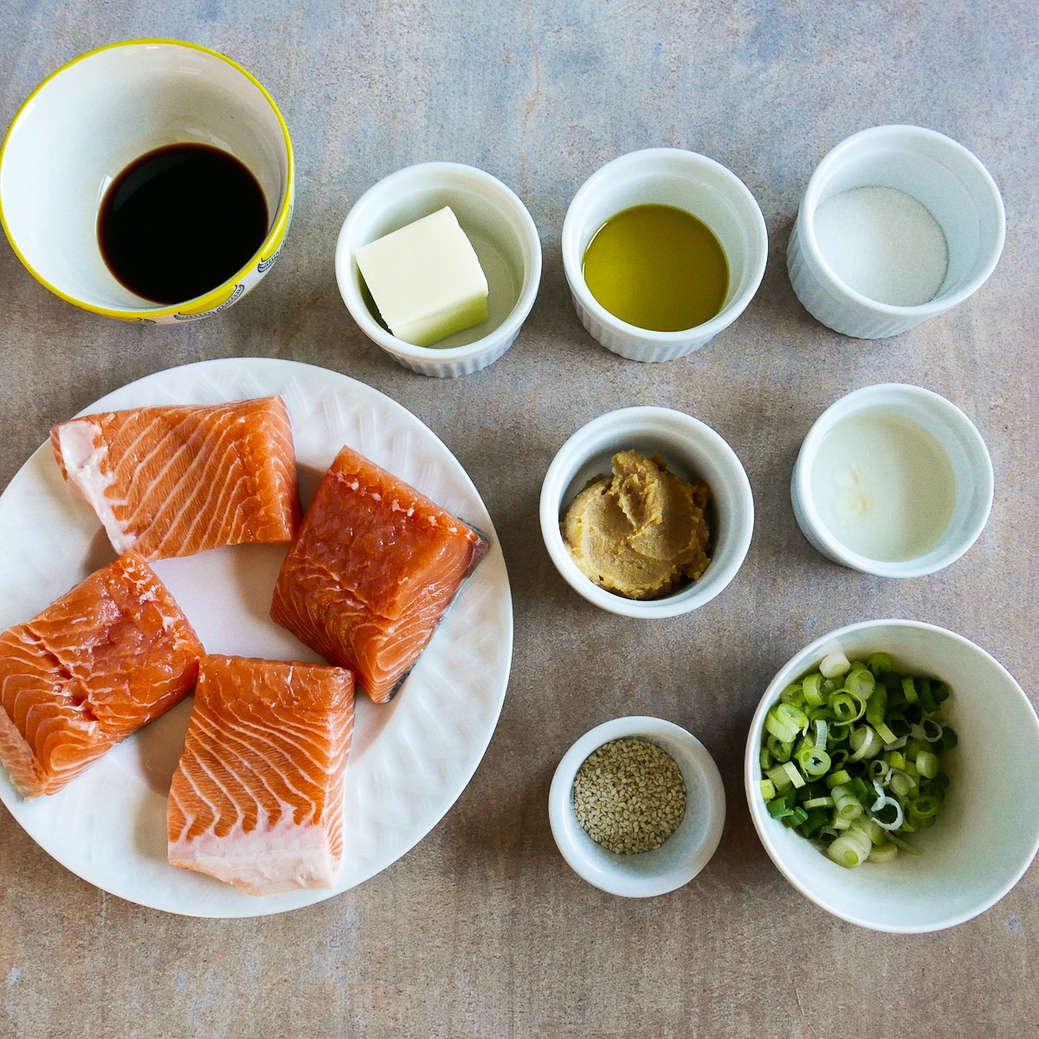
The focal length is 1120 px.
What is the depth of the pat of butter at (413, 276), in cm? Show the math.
Edge pixels: (403, 226), (453, 333)
Physical size ≈ 5.4 cm
Size in pixels = √((453 − 403)² + (333 − 226)²) = 118 px
Depth = focal length × physical size ÷ size in pixels = 1120 × 5.4 ÷ 118 = 51.3 cm
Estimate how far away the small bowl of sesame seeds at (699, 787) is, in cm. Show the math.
Edge pixels: (636, 716), (636, 897)
Physical size ≈ 8.6 cm
Size in pixels = 897 − 716 = 181 px
Depth = focal length × physical size ÷ size in pixels = 1120 × 8.6 ÷ 181 = 53.2 cm
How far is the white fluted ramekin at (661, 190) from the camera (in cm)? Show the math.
Edge pixels: (664, 148), (664, 361)
Physical size ≈ 10.0 cm
Size in pixels = 361 − 148 = 213 px
Depth = focal length × physical size ÷ size in pixels = 1120 × 10.0 ÷ 213 = 52.6 cm
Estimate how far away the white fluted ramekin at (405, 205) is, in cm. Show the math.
Edge pixels: (439, 161), (439, 376)
Physical size ≈ 10.1 cm
Size in pixels = 376 − 161 = 215 px
Depth = focal length × physical size ÷ size in pixels = 1120 × 10.1 ÷ 215 = 52.6 cm
